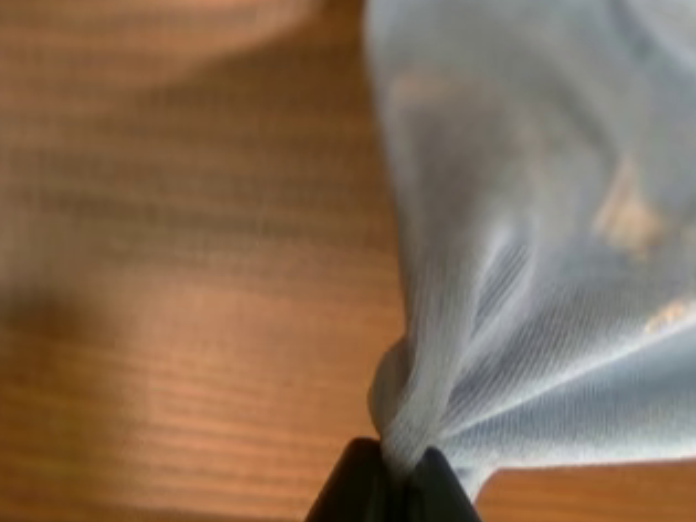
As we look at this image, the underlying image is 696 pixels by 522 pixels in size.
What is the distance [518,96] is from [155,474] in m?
0.177

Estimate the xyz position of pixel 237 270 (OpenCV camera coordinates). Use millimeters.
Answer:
(-34, 3, 229)

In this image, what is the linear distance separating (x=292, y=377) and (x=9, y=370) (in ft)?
0.287

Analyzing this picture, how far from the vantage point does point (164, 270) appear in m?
0.223

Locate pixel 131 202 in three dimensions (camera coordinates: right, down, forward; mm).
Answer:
(-62, -17, 210)

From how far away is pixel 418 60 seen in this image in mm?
211

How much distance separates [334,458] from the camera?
277 mm

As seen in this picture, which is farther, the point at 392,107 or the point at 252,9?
the point at 392,107

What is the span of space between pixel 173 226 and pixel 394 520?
0.499 ft

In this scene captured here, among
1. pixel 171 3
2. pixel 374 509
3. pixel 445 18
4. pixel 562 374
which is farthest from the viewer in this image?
pixel 562 374

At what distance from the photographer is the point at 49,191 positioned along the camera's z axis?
203mm

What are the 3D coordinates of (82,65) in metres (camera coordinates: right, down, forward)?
(-0.069, -0.051, 0.190)

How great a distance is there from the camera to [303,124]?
21.3 centimetres

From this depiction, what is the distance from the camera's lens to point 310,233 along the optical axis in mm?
230

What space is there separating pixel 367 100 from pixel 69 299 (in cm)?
10.6

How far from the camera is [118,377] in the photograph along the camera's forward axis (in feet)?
0.773

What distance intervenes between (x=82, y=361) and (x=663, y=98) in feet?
0.684

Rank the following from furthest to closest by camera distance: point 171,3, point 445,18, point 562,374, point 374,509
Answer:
point 562,374 → point 445,18 → point 171,3 → point 374,509

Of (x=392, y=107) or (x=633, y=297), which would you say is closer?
(x=392, y=107)

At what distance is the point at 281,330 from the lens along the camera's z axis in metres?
0.244

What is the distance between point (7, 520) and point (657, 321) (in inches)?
9.09

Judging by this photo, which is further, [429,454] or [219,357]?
[219,357]

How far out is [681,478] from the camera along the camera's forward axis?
34.8 centimetres
